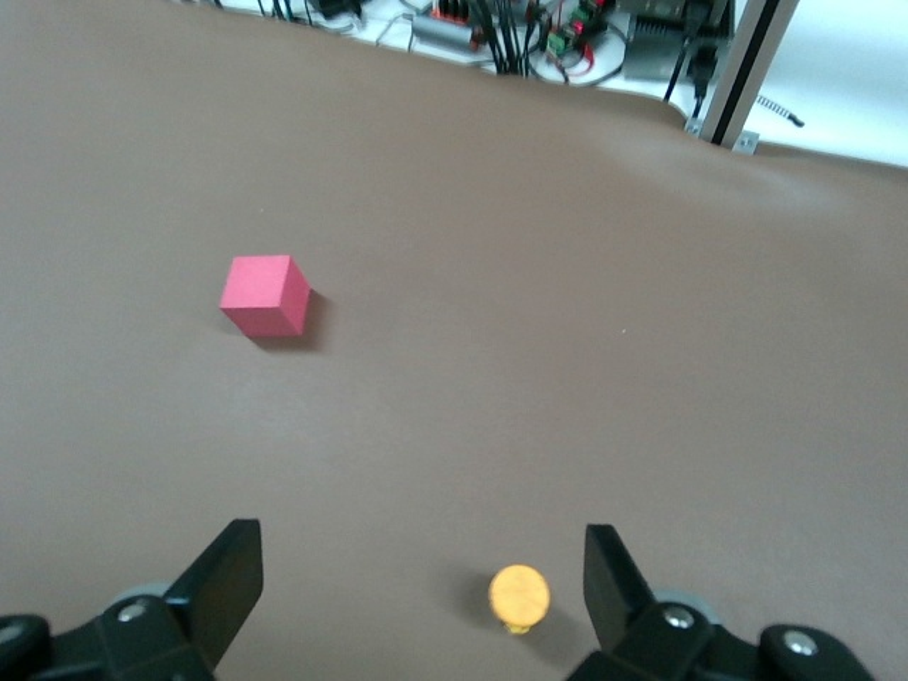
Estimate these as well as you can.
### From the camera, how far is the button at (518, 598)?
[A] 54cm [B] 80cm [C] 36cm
C

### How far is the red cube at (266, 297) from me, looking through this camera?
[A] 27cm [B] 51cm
B

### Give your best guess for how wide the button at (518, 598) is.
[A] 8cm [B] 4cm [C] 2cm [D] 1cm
B

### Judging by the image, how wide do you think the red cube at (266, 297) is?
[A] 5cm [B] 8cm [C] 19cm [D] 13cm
B

